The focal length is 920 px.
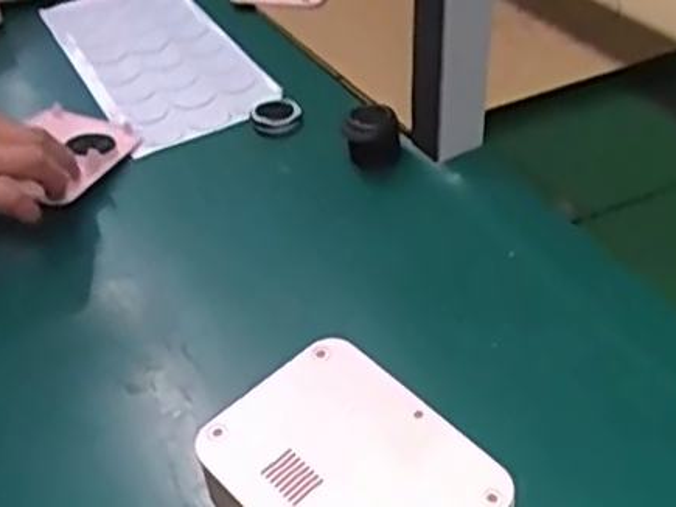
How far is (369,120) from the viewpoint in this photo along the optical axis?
0.684m

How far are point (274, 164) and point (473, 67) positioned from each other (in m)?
0.168

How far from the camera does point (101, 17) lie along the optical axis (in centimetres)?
89.9

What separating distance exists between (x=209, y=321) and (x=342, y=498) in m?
0.220

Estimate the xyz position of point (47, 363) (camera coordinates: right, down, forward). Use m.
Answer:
(-0.187, 0.070, 0.589)

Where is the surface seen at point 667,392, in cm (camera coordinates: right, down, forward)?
(17.9, 7.6, 50.5)

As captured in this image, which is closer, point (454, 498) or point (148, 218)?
point (454, 498)

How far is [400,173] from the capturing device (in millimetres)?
677

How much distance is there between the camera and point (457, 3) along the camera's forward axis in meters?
0.610

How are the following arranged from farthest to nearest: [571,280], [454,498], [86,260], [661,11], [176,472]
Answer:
1. [661,11]
2. [86,260]
3. [571,280]
4. [176,472]
5. [454,498]

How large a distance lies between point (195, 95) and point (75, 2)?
0.732 ft

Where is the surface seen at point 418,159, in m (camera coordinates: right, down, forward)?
(0.060, -0.069, 0.683)

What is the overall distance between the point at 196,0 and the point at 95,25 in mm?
111

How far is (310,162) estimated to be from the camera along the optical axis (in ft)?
2.321

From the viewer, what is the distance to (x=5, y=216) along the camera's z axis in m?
0.632

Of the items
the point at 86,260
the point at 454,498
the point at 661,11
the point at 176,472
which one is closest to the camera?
the point at 454,498

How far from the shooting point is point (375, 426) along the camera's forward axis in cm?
43.5

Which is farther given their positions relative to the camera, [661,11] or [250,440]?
[661,11]

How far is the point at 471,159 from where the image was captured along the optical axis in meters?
0.685

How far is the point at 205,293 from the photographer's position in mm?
620

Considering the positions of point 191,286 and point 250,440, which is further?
point 191,286

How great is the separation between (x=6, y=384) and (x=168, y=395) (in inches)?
3.95

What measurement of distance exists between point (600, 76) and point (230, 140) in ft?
1.011
